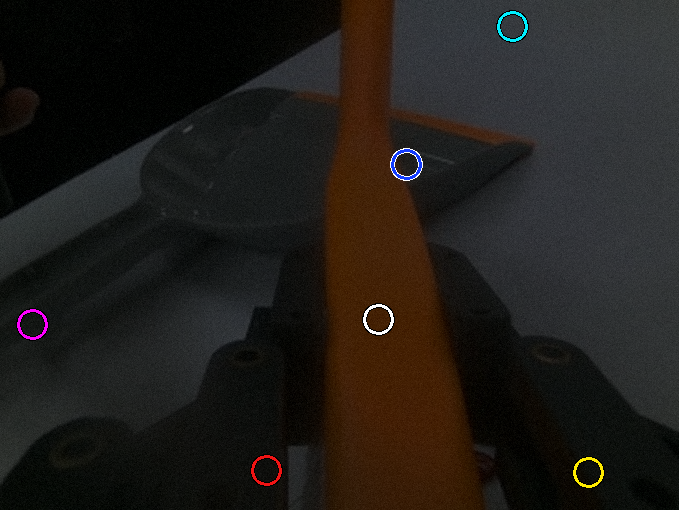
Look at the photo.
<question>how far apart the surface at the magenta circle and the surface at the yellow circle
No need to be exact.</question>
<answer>around 19 cm</answer>
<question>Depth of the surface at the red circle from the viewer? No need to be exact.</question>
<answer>around 5 cm</answer>
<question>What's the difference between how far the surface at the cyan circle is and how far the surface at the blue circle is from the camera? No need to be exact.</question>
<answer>around 10 cm</answer>
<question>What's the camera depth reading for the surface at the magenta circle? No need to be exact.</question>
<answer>around 17 cm</answer>
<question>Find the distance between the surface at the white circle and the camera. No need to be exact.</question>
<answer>around 8 cm</answer>
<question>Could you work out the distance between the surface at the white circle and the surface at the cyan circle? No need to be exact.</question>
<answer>around 33 cm</answer>
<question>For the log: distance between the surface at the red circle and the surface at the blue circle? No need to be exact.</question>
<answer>around 20 cm</answer>
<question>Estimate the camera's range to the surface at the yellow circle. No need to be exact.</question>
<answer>around 5 cm</answer>
